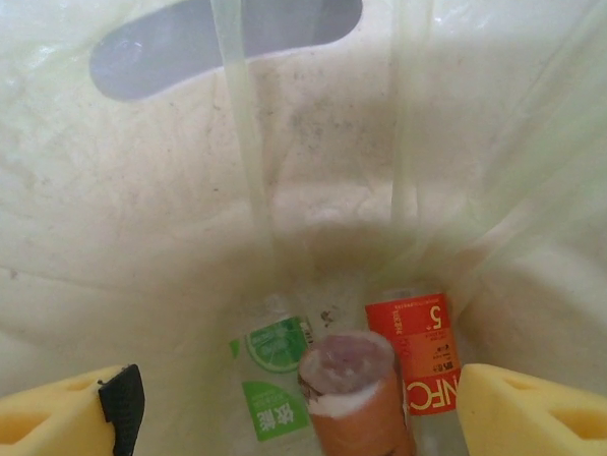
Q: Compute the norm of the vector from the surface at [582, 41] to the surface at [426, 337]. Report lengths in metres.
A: 0.204 metres.
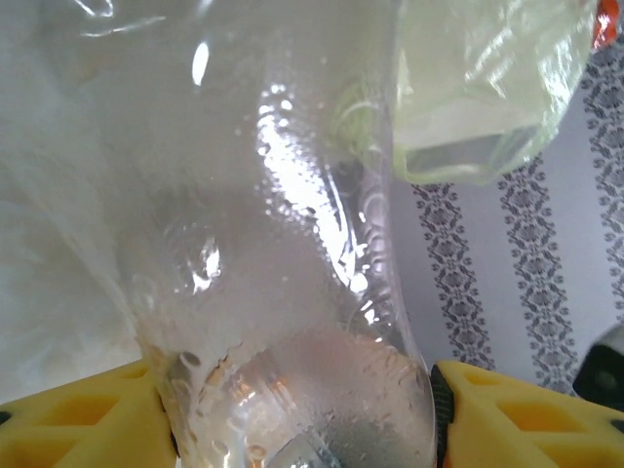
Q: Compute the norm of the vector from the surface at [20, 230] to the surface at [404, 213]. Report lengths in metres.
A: 0.584 metres.
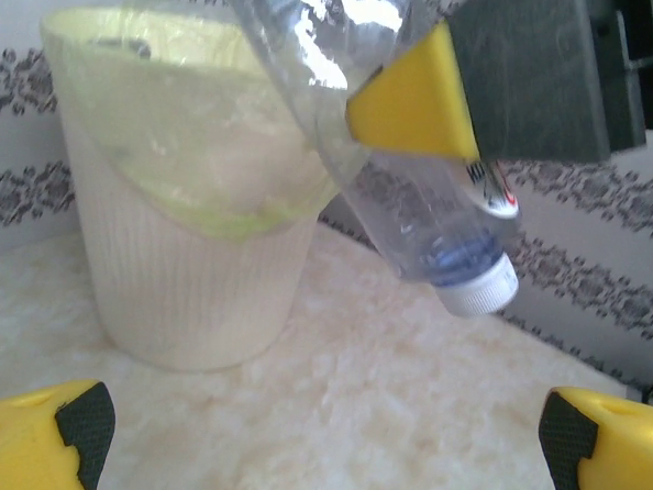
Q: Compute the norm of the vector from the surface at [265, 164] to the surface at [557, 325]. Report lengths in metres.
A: 0.558 metres.
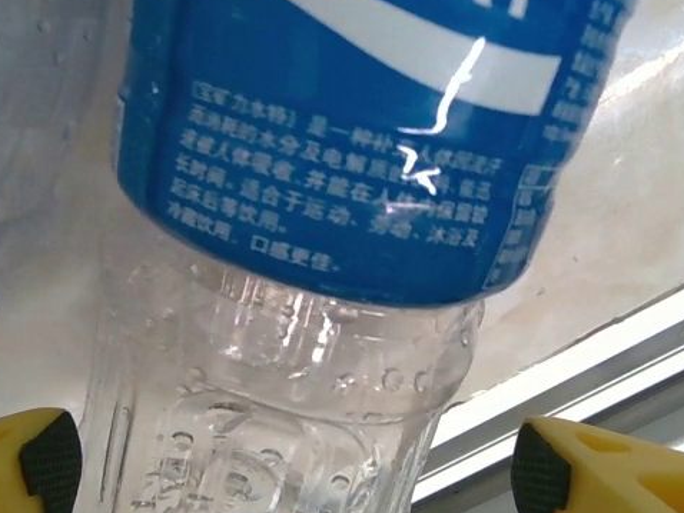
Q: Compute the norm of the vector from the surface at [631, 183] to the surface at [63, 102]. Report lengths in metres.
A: 0.123 metres.
